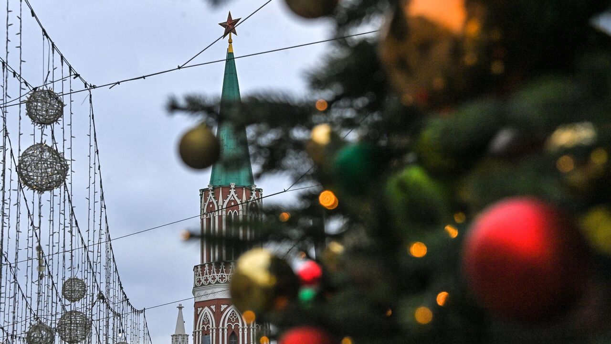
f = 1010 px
Let's figure out how wide the gold christmas ball at [262, 281] is. [m] Round it.
=> I'd estimate 0.1 m.
What's the distance to the gold christmas ball at [262, 281] from the camera position in m? Round it.
=> That's 1.6 m.
Guess how far the blurred red bauble at [523, 260] is from the lens. [m] Round it.
=> It's roughly 1.1 m from the lens.
Does a 0.24 m opening suffice to grasp the blurred red bauble at [523, 260] across its width? (Y/N)
=> Y
